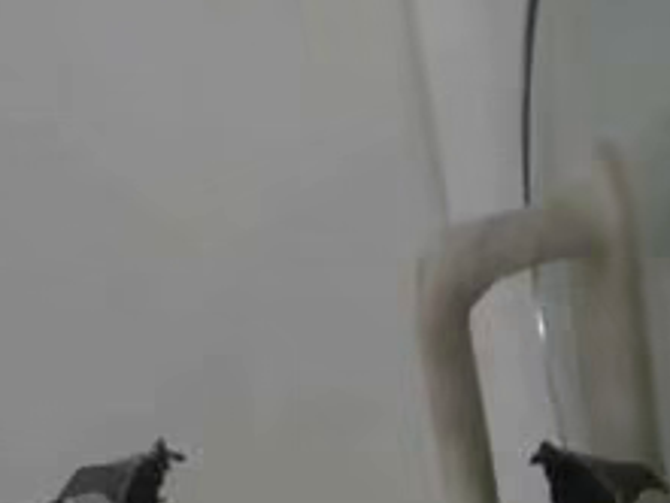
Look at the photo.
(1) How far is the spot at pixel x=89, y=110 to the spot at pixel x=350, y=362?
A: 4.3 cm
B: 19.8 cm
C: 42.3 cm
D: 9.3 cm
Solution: B
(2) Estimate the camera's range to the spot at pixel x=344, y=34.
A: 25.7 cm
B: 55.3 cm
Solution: B
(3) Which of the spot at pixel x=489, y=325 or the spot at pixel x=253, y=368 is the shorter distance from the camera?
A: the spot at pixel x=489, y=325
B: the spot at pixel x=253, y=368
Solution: A
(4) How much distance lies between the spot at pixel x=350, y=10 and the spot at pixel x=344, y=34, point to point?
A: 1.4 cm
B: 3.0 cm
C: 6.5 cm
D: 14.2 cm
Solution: A
